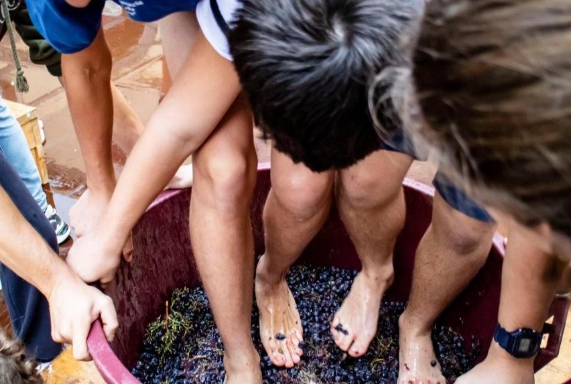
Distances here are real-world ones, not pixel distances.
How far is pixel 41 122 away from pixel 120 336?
4.75 ft

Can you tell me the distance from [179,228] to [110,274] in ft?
1.14

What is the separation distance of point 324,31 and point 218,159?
0.48 meters

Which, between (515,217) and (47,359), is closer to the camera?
(515,217)

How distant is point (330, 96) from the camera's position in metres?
0.74

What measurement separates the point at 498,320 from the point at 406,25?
0.61 m

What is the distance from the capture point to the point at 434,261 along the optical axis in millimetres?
1333

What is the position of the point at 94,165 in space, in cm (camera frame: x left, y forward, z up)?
(43, 141, 6)

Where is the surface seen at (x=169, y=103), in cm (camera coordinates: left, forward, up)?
(20, 111, 16)

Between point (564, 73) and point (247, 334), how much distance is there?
0.98 meters

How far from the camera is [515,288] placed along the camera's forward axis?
1052 millimetres

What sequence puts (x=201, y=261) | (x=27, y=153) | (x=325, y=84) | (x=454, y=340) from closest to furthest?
(x=325, y=84) < (x=201, y=261) < (x=454, y=340) < (x=27, y=153)

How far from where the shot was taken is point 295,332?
1.49 meters

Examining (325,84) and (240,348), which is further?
(240,348)

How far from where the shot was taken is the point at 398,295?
1.65 meters

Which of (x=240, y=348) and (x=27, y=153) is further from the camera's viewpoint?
(x=27, y=153)

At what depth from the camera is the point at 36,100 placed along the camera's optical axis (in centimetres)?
291

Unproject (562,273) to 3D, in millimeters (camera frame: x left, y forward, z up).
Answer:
(-348, 811, -103)

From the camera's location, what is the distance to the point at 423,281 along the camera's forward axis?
4.49 ft

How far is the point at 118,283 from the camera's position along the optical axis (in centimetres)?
135

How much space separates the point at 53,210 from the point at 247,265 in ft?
3.63

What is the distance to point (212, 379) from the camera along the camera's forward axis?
4.62 feet

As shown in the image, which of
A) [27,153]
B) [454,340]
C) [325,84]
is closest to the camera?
[325,84]
